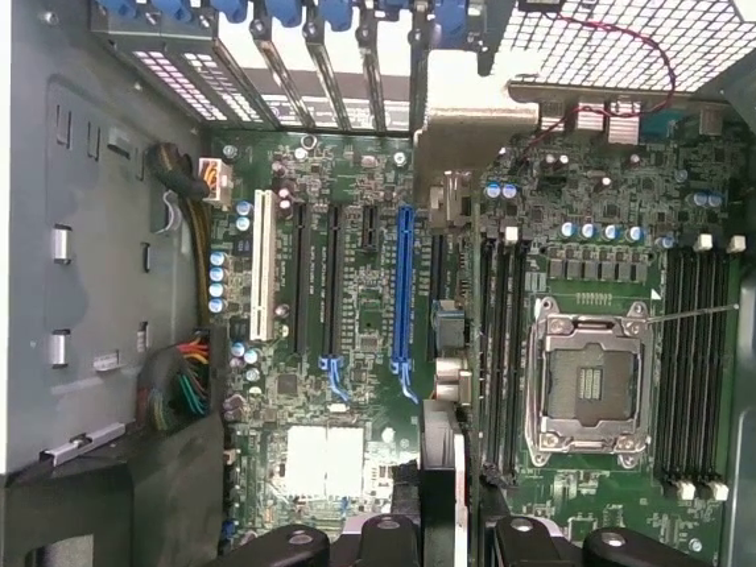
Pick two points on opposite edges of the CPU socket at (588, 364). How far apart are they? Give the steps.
Actual size ~ 8.4 cm
Endpoints: (585, 453), (591, 315)
Size in the image = sqrt((591 - 585)**2 + (453 - 315)**2) = 138 px
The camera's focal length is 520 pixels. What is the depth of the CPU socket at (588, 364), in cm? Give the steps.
Depth = focal length * actual size / size in the image = 520 * 8.4 / 138 = 31.7 cm
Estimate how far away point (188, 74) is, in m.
0.229
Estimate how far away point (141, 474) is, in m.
0.202
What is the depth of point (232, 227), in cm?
30.3
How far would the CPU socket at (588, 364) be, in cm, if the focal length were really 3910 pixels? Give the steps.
Depth = focal length * actual size / size in the image = 3910 * 8.4 / 138 = 238.0 cm
